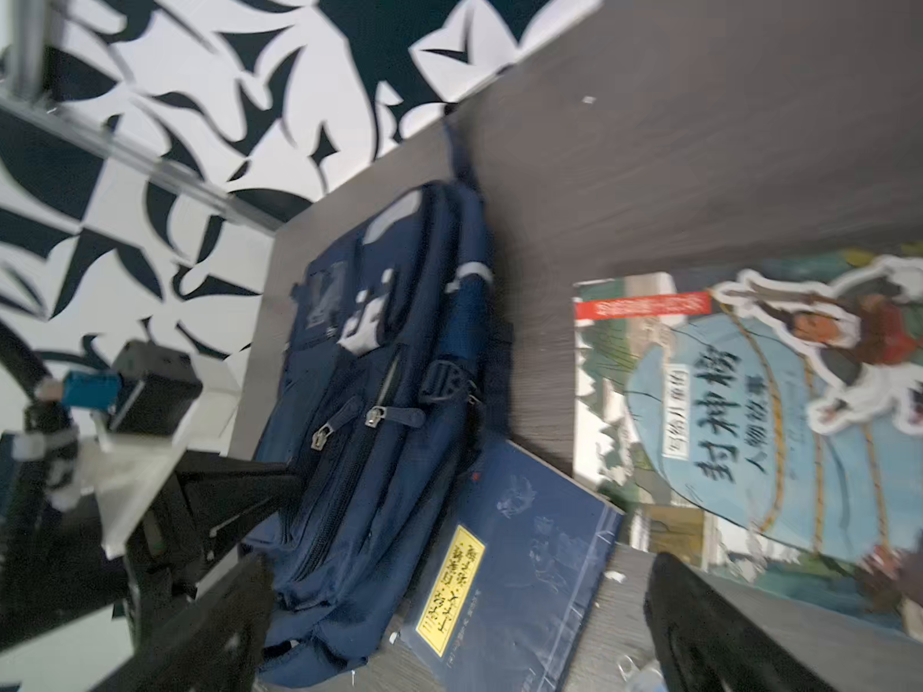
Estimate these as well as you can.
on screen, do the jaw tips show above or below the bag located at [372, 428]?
Below.

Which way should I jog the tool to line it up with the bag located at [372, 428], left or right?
Left.

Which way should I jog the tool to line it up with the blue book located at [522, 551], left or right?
Right.

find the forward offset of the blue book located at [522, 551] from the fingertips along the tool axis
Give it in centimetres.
Around 14.0 centimetres.

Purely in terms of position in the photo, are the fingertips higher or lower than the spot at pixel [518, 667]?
Higher.

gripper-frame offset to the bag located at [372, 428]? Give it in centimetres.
Left by 6.9 centimetres, down by 10.5 centimetres and forward by 18.8 centimetres.

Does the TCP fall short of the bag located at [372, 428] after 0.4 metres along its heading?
No.

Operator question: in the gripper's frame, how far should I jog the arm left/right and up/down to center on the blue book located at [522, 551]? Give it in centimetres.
Right by 4.8 centimetres and down by 17.9 centimetres.

